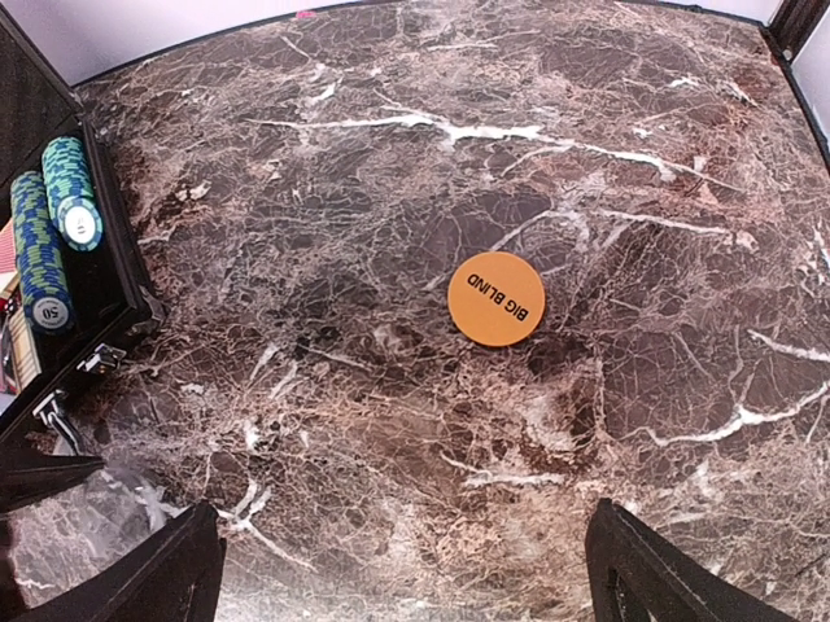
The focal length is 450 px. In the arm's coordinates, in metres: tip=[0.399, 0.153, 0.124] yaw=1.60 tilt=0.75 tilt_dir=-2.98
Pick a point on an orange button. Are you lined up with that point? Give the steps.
Orange button: pixel (497, 290)
Going straight down, the gripper lands at: (435, 488)
Gap right in the picture ≈ 0.034 m
Gap up in the picture ≈ 0.096 m
Picture right, in the arm's axes = (cos(yaw), sin(yaw)) = (cos(1.60), sin(1.60)) = (-0.029, 1.000)
Picture up, in the arm's axes = (-sin(yaw), cos(yaw)) = (-1.000, -0.029)
Move = gap right × picture right + gap up × picture up = 0.034 × (-0.029, 1.000) + 0.096 × (-1.000, -0.029) = (-0.097, 0.031) m
New position = tip + move = (0.399, 0.153) + (-0.097, 0.031) = (0.302, 0.184) m
Distance to move = √((-0.097)² + 0.031²) = 0.102 m
Lined up (within 0.02 m)? 0.102 ≥ 0.02, so no
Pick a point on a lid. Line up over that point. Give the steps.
Lid: pixel (44, 93)
Going straight down, the gripper lands at: (435, 488)
Gap right in the picture ≈ -0.300 m
Gap up in the picture ≈ 0.268 m
Picture right, in the arm's axes = (cos(yaw), sin(yaw)) = (cos(1.60), sin(1.60)) = (-0.029, 1.000)
Picture up, in the arm's axes = (-sin(yaw), cos(yaw)) = (-1.000, -0.029)
Move = gap right × picture right + gap up × picture up = -0.300 × (-0.029, 1.000) + 0.268 × (-1.000, -0.029) = (-0.259, -0.308) m
New position = tip + move = (0.399, 0.153) + (-0.259, -0.308) = (0.140, -0.155) m
Distance to move = √((-0.259)² + (-0.308)²) = 0.402 m
Already lined up (within 0.02 m)? 0.402 ≥ 0.02, so no
